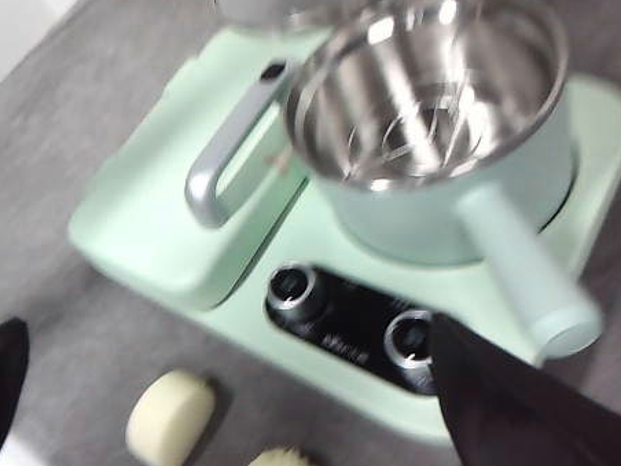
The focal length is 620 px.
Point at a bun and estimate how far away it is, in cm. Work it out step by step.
Position in the image: (171, 418)
Edge pixels: (140, 399), (201, 439)
Span in pixels = √((201 − 140)² + (439 − 399)²) = 73 px
Actual span ≈ 5.1 cm
Depth = focal length × actual span / span in pixels = 620 × 5.1 / 73 = 43.3 cm
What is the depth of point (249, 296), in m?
0.419
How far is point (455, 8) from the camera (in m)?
0.364
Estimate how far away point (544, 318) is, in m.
0.261
